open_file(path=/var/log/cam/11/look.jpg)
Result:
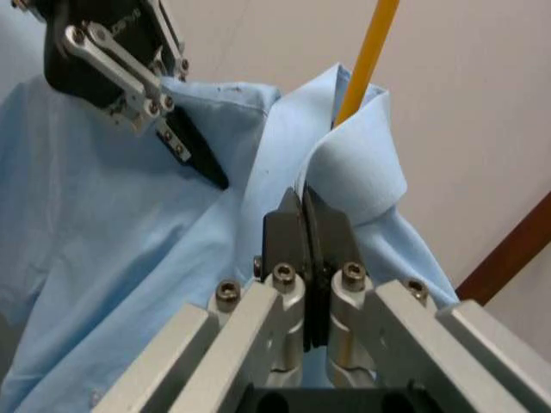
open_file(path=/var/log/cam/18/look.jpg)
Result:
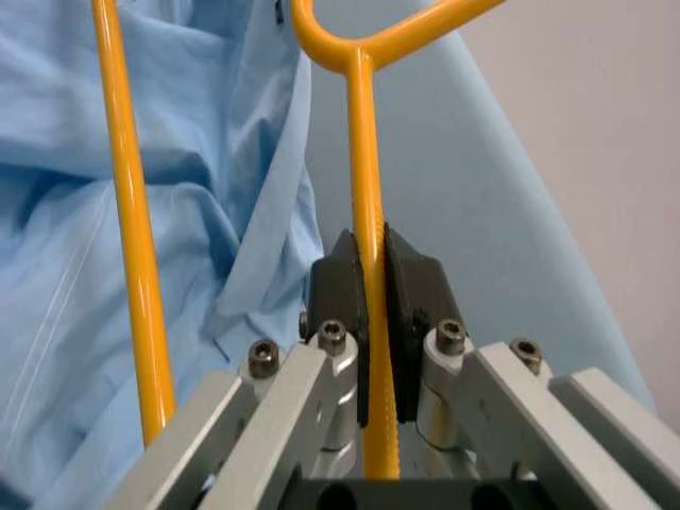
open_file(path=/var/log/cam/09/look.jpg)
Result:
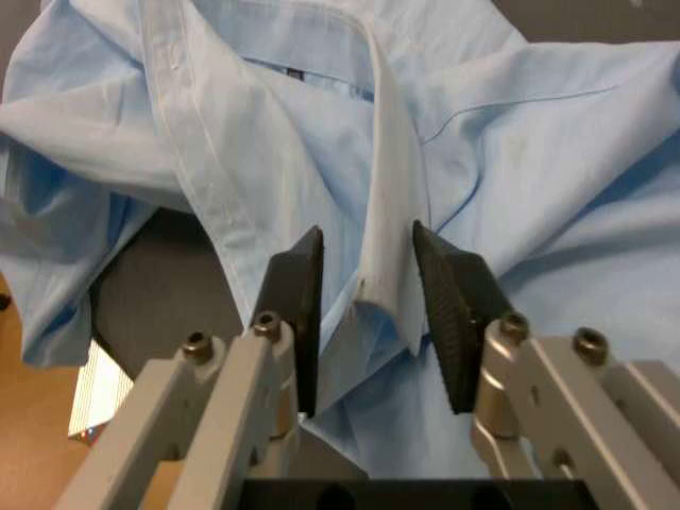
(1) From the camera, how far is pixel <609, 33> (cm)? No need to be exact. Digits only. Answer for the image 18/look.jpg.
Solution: 61
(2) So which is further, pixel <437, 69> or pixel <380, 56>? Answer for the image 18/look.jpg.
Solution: pixel <437, 69>
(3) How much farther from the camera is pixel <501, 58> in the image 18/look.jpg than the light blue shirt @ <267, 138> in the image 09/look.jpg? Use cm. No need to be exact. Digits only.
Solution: 50
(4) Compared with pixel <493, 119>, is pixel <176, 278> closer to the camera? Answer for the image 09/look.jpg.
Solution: No
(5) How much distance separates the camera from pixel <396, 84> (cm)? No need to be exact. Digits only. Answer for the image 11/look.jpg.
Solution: 65
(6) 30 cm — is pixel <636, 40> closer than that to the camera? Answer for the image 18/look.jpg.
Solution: No
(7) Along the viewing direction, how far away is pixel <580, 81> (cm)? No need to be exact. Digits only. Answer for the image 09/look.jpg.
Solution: 18
